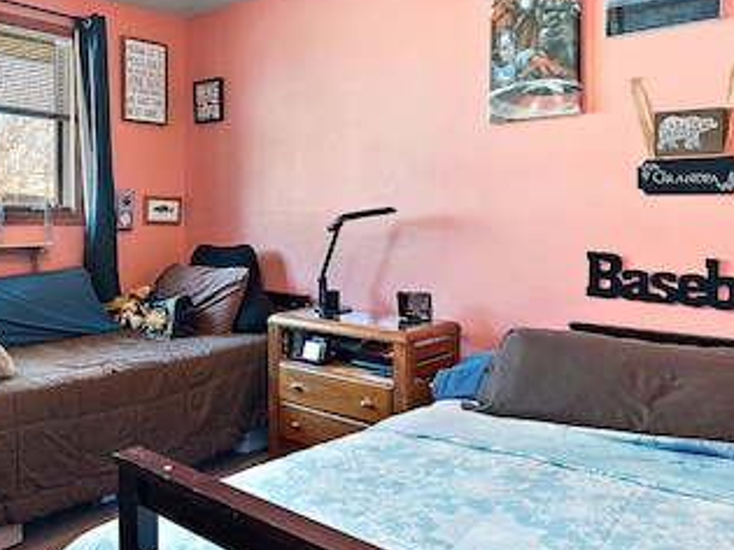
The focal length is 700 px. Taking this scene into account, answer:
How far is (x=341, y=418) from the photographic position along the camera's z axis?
9.62 feet

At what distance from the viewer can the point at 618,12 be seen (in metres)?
2.69

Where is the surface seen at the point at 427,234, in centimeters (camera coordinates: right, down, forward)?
(26, -19, 325)

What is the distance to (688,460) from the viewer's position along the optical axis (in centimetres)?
192

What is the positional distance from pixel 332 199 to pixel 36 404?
5.89ft

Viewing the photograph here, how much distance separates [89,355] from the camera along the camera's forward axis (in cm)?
292

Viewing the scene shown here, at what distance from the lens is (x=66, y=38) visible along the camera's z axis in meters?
3.59

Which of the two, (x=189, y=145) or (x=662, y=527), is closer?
(x=662, y=527)

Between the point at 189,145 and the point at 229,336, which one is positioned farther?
the point at 189,145

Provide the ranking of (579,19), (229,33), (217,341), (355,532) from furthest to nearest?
1. (229,33)
2. (217,341)
3. (579,19)
4. (355,532)

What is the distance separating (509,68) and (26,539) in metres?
2.61

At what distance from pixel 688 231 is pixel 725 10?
75 centimetres

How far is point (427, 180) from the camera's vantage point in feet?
10.6

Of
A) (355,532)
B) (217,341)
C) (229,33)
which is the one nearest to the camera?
(355,532)

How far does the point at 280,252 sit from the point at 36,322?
1333 mm

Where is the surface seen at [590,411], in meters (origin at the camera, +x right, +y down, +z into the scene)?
(0.62, 0.38, 2.12)

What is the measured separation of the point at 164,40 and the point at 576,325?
2.90 metres

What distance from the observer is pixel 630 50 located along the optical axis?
269cm

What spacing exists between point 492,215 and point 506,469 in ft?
4.82

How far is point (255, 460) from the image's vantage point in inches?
130

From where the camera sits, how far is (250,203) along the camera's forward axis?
394 cm

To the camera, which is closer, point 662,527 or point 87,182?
point 662,527

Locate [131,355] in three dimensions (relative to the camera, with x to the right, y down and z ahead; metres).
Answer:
(-1.04, 0.35, 2.95)
